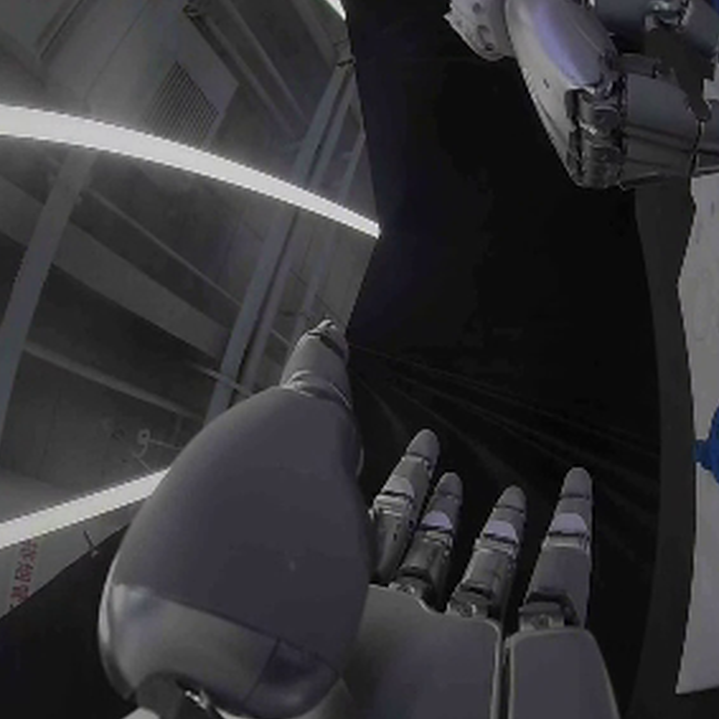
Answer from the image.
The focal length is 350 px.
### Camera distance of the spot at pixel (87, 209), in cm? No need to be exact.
181 centimetres

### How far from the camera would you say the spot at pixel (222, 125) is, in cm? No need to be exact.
273 centimetres

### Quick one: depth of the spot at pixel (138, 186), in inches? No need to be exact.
83 inches

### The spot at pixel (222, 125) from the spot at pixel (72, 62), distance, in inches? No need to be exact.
55 inches

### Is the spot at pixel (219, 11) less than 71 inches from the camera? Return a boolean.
false

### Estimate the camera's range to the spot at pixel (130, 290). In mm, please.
2098 millimetres

